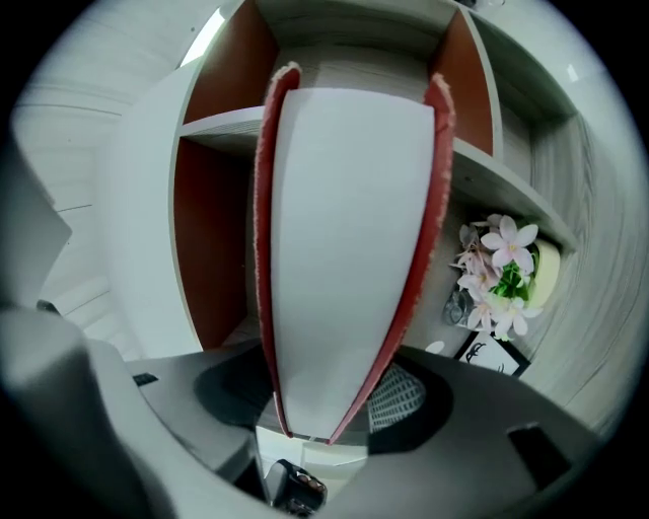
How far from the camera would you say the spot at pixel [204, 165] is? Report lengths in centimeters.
12.8
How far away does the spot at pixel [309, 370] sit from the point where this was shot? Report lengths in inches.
2.6
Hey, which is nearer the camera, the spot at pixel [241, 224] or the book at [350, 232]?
book at [350, 232]
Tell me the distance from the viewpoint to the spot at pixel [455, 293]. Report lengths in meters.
0.209
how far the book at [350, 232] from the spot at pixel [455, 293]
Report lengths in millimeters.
278
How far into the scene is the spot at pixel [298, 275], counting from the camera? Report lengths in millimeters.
51
